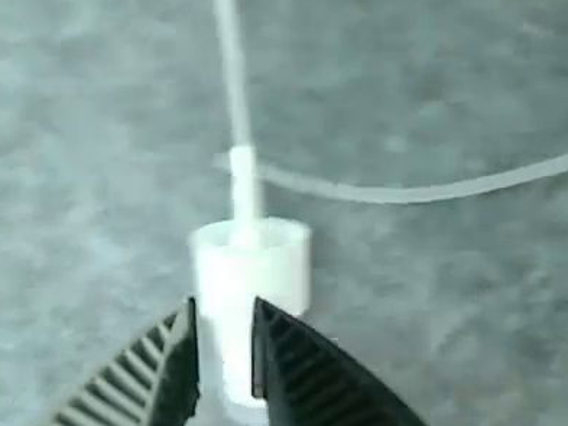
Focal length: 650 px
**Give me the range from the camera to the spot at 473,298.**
About 14.1 centimeters.

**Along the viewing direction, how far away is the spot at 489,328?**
About 14.3 centimeters.

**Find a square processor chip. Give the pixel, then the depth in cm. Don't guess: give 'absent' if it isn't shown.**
absent

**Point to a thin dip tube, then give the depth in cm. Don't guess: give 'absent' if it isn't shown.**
227,29, 12.8 centimeters

